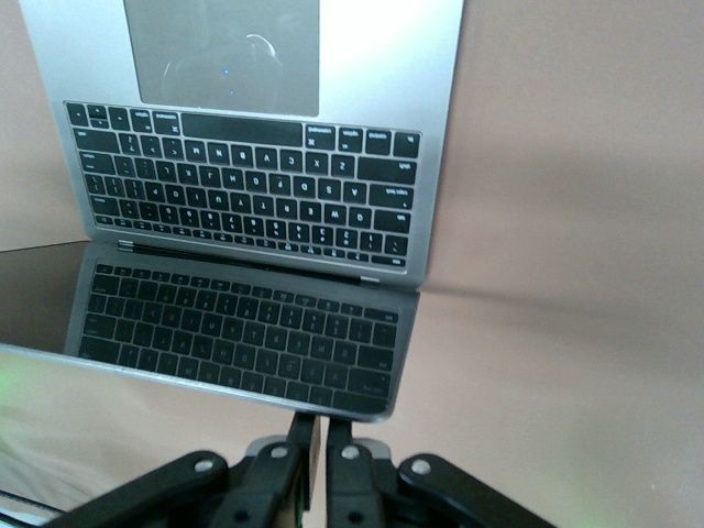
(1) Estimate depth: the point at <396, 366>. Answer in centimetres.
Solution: approximately 21cm
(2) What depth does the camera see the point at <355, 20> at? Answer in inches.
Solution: approximately 10in
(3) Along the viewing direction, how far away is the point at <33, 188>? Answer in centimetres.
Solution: approximately 38cm
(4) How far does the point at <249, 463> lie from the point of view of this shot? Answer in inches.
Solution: approximately 5in
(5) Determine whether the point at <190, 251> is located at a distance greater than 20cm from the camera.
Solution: yep
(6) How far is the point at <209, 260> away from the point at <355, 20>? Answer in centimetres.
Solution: approximately 22cm
